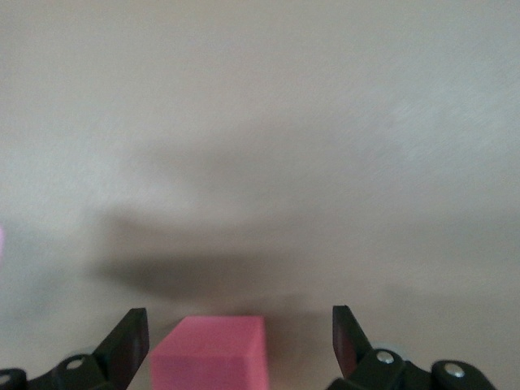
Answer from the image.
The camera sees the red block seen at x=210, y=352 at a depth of 16.3 centimetres.
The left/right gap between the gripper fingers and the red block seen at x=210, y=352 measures 1.6 centimetres left.
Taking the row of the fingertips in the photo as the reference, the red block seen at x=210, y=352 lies below it.
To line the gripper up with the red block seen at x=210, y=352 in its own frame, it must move 2.2 centimetres down.
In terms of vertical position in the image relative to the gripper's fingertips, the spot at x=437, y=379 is further down.
